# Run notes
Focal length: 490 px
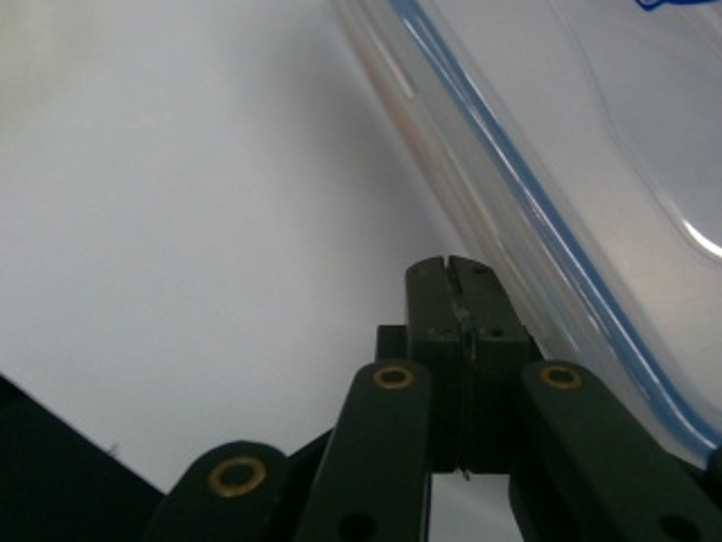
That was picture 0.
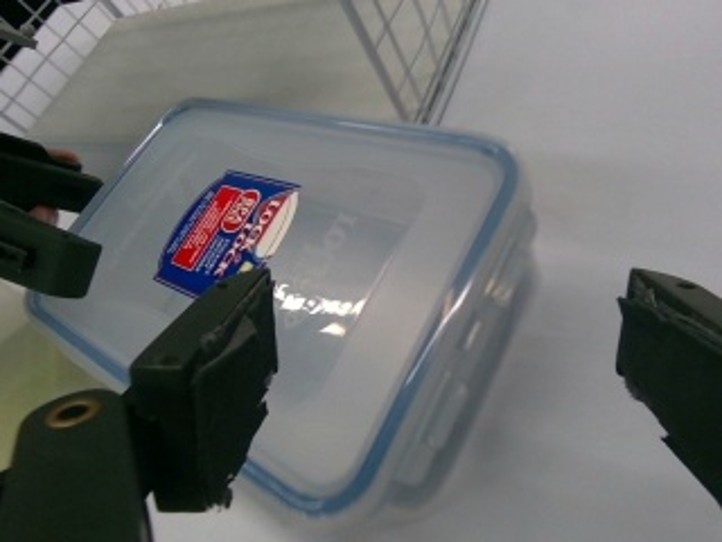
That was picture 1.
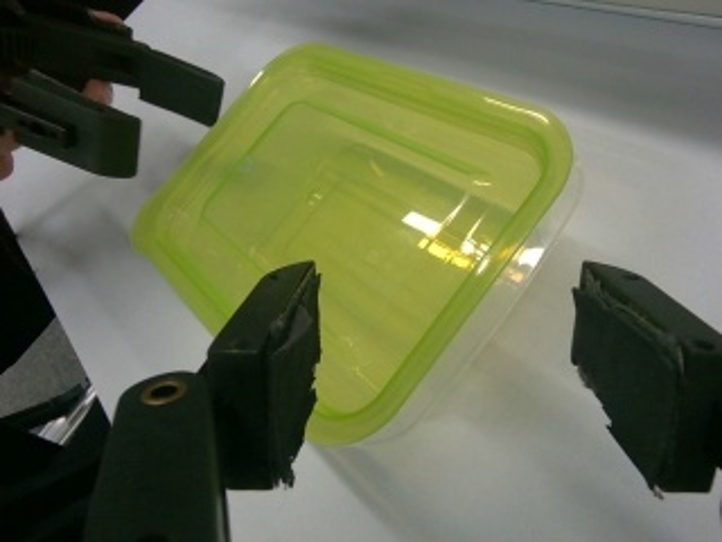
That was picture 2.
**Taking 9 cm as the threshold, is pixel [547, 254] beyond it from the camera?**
yep

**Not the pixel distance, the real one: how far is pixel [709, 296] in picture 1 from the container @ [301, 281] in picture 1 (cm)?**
11.0 cm

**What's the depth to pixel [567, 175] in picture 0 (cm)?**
15.8 cm

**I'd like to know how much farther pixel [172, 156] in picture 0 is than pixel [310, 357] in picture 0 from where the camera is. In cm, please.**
2.8 cm

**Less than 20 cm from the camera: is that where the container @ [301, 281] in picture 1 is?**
yep

